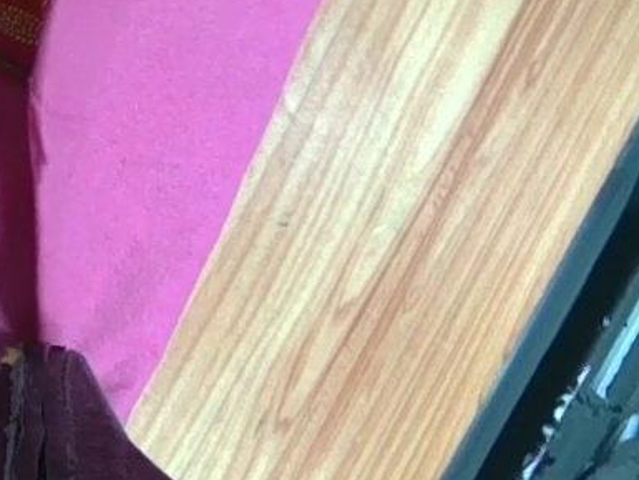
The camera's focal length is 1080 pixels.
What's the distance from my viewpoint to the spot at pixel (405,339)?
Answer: About 233 millimetres.
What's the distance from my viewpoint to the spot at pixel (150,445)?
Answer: About 182 millimetres.
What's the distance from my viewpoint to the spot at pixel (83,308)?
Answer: About 151 millimetres.
